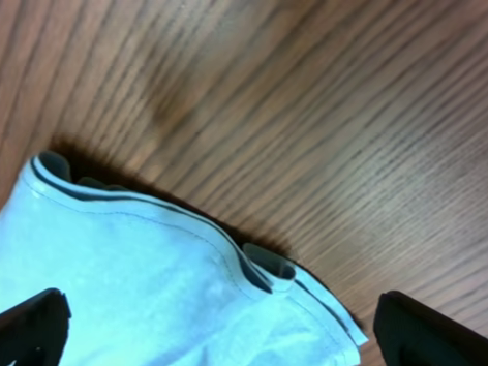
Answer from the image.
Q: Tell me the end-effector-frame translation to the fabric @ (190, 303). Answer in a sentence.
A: You'd move 1.9 centimeters left, 7.8 centimeters down and 8.2 centimeters forward.
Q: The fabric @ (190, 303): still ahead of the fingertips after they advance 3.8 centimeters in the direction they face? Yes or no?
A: yes
